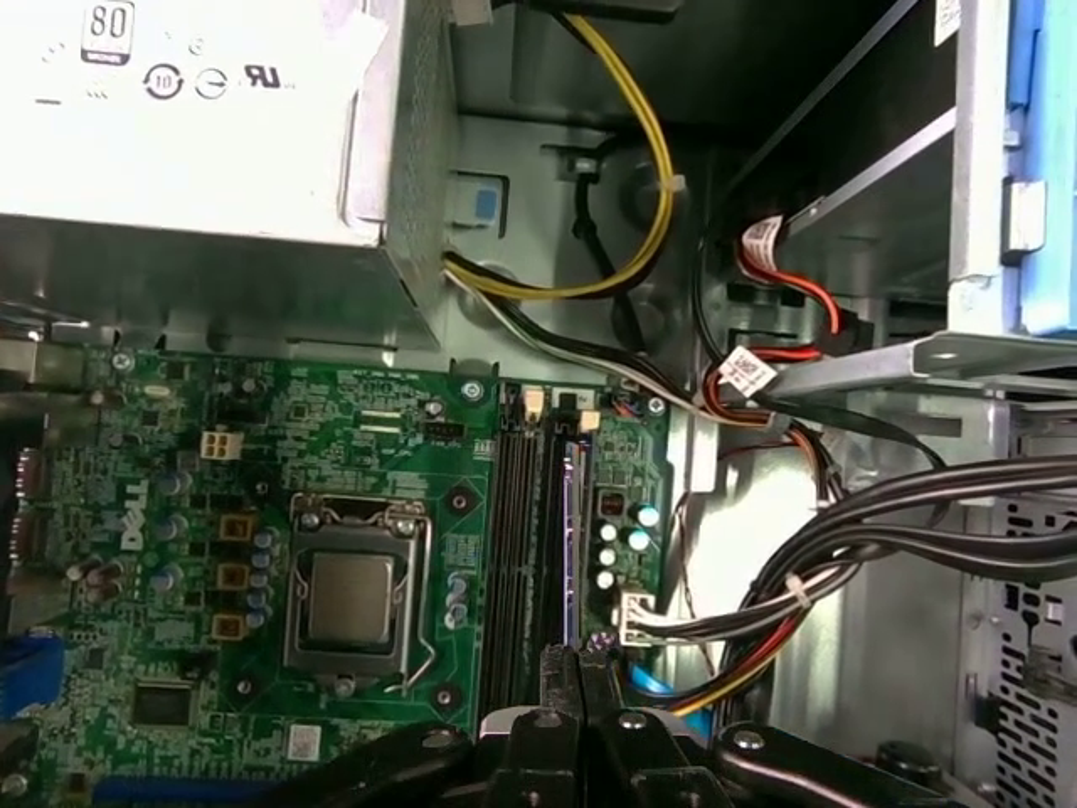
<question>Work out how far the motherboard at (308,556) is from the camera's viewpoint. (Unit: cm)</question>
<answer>25.0 centimeters.</answer>
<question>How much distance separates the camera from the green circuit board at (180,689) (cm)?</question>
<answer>24.9 centimeters.</answer>
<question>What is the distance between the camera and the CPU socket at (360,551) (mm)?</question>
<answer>252 millimeters.</answer>
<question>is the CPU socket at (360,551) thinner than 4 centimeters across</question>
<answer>Nope.</answer>
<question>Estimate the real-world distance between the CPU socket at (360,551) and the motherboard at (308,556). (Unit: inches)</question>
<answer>0.8 inches.</answer>
